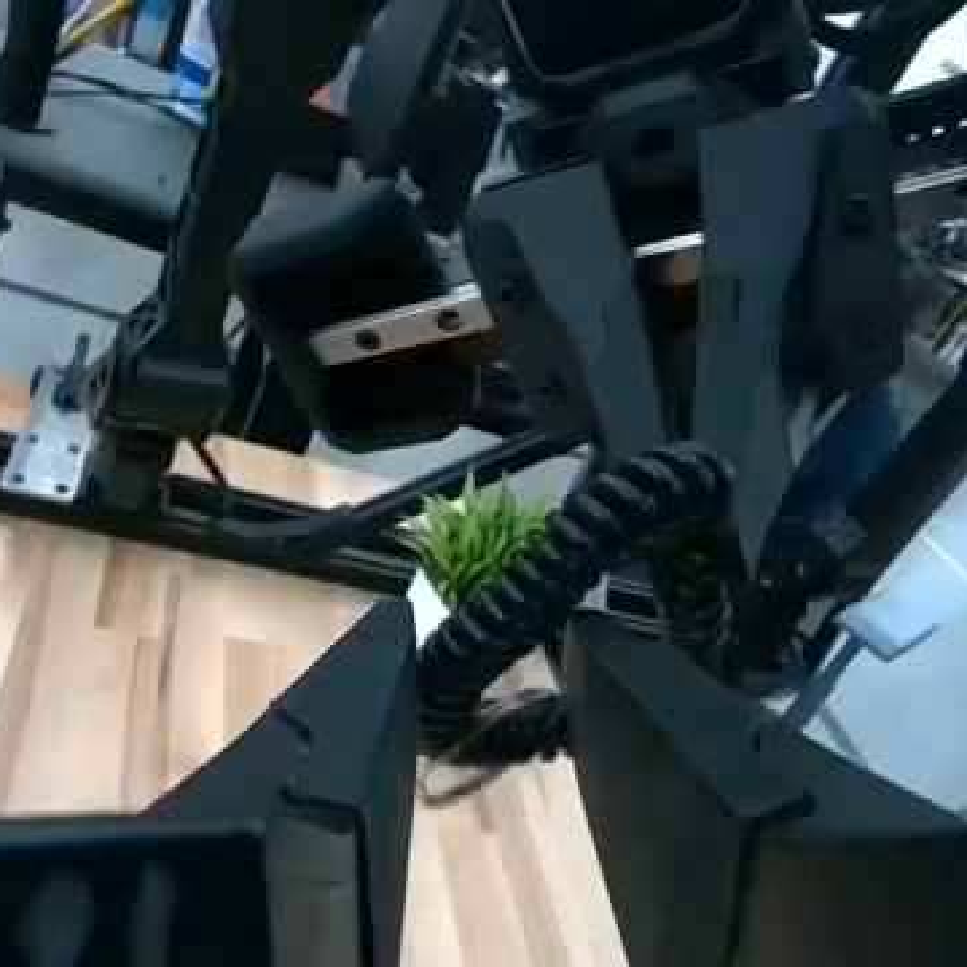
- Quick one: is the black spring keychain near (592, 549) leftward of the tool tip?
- No
